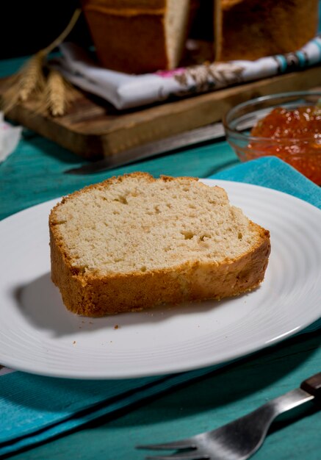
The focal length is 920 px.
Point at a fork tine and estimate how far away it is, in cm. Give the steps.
Position in the image: (170, 445)
Opposite edges: (136, 447), (195, 444)
Apparent size = √((195 - 136)² + (447 - 444)²) = 59 px
Physical size ≈ 2.4 cm
Depth = focal length × physical size / apparent size = 920 × 2.4 / 59 = 37.4 cm
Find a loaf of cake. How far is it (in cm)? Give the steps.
Position in the image: (153, 245)
Opposite edges: (51, 248), (269, 243)
Apparent size = √((269 - 51)² + (248 - 243)²) = 218 px
Physical size ≈ 11.0 cm
Depth = focal length × physical size / apparent size = 920 × 11.0 / 218 = 46.4 cm
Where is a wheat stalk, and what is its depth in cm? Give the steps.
Position in the image: (56, 94)
Opposite edges: (55, 116), (57, 70)
Apparent size = √((57 - 55)² + (116 - 70)²) = 46 px
Physical size ≈ 3.9 cm
Depth = focal length × physical size / apparent size = 920 × 3.9 / 46 = 78.0 cm
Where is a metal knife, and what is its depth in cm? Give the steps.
Position in the image: (152, 149)
Opposite edges: (65, 173), (222, 128)
Apparent size = √((222 - 65)² + (173 - 128)²) = 163 px
Physical size ≈ 12.3 cm
Depth = focal length × physical size / apparent size = 920 × 12.3 / 163 = 69.4 cm
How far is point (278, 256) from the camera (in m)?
0.477
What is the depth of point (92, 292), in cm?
44.5
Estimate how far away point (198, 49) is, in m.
0.856
